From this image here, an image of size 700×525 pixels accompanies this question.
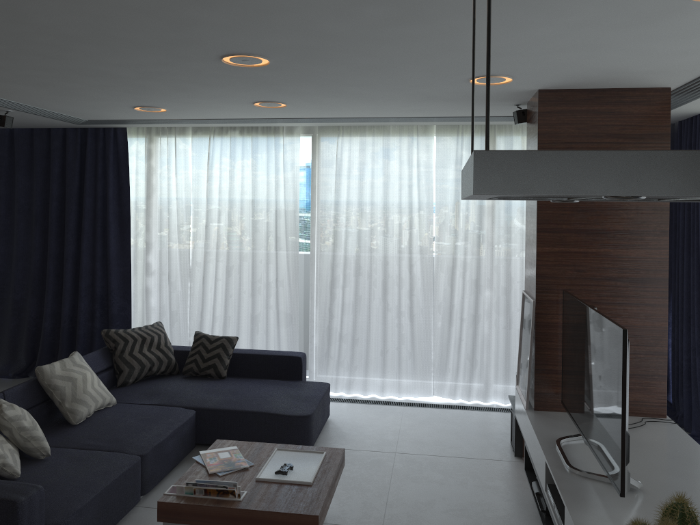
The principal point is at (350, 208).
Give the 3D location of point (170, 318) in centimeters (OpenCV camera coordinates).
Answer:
(-178, 110, 600)

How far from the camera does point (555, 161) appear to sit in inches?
31.2

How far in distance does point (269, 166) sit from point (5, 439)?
3.26 metres

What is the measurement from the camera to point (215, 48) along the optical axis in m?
2.95

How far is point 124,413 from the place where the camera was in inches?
166

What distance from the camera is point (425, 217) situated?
18.5 feet

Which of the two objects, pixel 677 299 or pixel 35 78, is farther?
pixel 677 299

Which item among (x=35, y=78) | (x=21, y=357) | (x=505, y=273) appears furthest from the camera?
(x=21, y=357)

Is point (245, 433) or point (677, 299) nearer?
point (245, 433)

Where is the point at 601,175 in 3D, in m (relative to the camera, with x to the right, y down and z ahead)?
(0.33, -0.04, 0.78)

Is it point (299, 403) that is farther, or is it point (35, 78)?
point (299, 403)

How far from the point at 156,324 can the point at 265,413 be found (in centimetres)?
154

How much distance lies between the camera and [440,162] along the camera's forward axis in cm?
561

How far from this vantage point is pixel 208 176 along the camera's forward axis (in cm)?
593

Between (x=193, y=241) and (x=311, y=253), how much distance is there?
1.18 m

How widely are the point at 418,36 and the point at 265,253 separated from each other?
360 cm

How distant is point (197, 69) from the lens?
341 centimetres

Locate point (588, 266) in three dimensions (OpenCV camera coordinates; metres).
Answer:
(1.50, 0.36, 3.80)

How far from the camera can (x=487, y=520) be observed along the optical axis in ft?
11.3

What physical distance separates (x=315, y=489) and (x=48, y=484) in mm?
1385

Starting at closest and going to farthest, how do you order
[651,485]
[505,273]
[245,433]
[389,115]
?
1. [651,485]
2. [245,433]
3. [389,115]
4. [505,273]

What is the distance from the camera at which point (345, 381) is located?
226 inches

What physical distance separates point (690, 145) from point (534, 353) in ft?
7.81
